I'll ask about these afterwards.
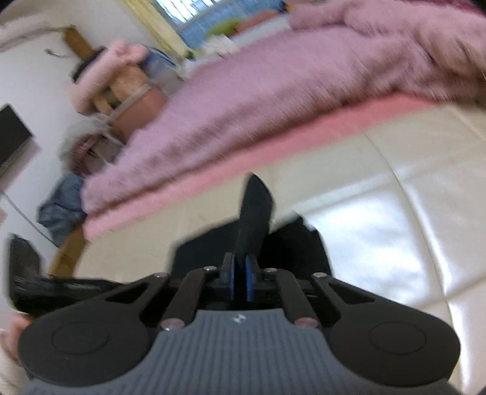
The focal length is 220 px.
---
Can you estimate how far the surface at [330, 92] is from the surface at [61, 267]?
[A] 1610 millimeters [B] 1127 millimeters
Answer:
A
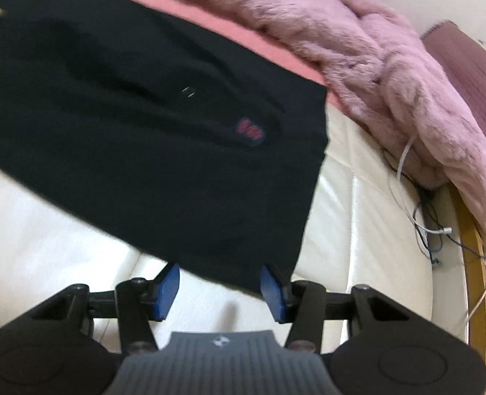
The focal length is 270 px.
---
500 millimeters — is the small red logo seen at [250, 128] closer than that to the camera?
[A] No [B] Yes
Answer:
B
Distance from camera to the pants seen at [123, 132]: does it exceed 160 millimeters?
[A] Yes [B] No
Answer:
A
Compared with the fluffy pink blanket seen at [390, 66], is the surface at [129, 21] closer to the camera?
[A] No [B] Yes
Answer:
B
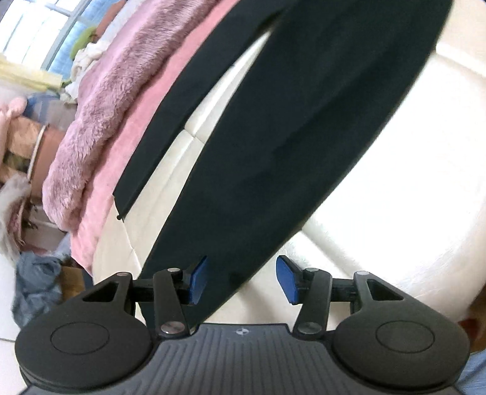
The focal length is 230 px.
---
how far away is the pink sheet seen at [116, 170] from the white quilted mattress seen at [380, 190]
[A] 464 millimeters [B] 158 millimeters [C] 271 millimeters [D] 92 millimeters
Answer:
A
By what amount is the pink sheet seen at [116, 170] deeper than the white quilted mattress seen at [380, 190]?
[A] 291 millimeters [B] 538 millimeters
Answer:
A
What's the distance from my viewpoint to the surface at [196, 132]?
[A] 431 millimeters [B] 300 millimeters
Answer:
B
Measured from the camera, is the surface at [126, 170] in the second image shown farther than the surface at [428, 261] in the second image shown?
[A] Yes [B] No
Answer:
B
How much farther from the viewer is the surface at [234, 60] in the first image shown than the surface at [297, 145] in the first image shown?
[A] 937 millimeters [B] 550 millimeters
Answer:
A
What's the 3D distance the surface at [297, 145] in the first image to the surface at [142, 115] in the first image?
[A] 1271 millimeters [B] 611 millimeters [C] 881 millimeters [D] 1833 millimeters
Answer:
D
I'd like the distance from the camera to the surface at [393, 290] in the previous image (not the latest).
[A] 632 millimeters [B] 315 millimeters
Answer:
B
